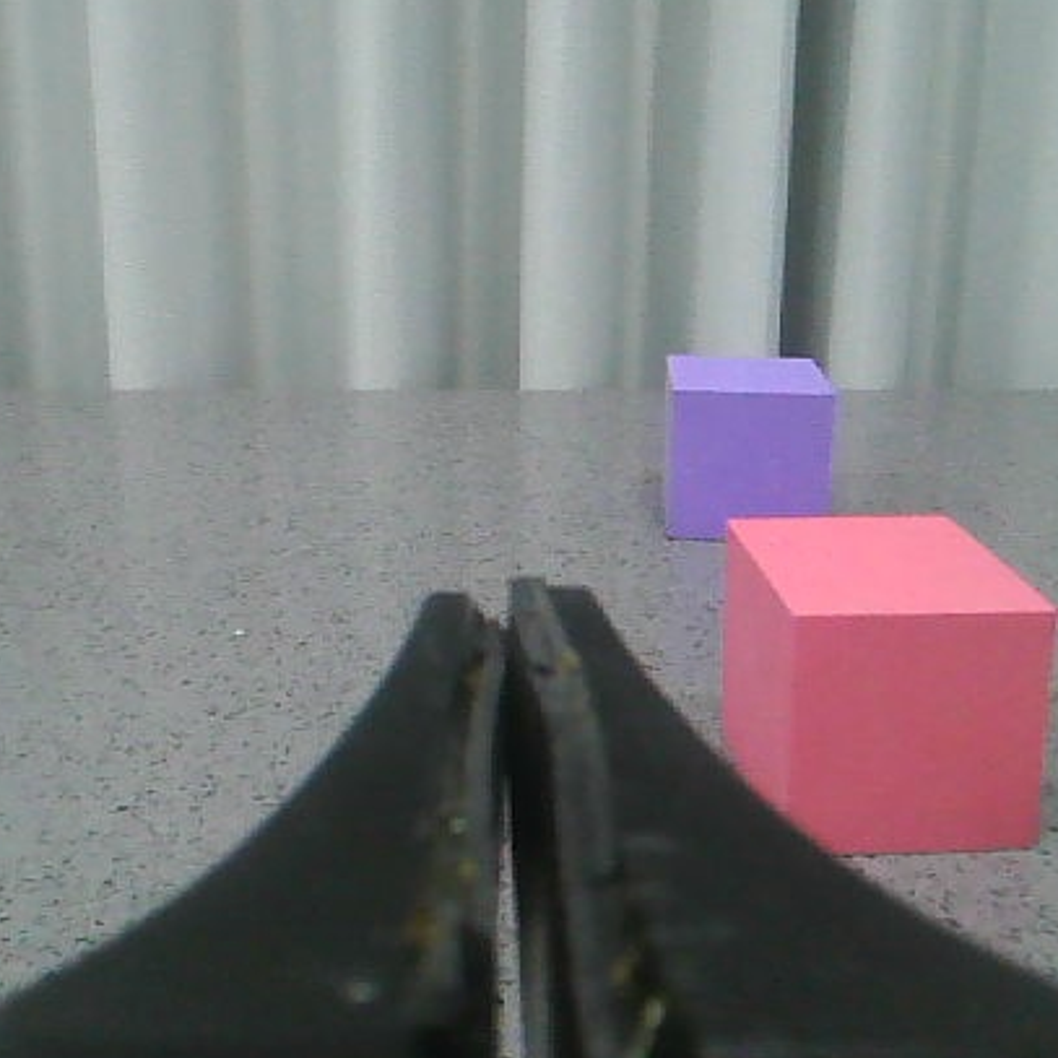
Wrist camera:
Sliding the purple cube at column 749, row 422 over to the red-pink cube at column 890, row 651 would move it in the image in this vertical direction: down.
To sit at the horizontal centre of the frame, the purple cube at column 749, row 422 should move left.
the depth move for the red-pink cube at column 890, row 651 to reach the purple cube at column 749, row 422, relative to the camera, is farther
